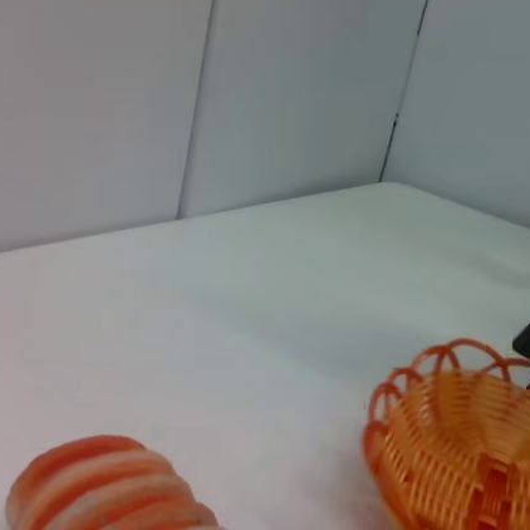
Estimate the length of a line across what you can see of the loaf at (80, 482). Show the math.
Physical span ≈ 5.7 cm
Edges: (14, 482), (186, 482)
Span in the image = 186 - 14 = 172 px
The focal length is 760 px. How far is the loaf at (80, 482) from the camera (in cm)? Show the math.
Depth = focal length · physical span / span in the image = 760 · 5.7 / 172 = 25.2 cm
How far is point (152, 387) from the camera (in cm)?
38.6
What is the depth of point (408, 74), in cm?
91.1
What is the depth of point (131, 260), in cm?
53.0
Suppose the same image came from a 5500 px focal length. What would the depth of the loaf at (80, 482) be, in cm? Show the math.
Depth = focal length · physical span / span in the image = 5500 · 5.7 / 172 = 182.3 cm
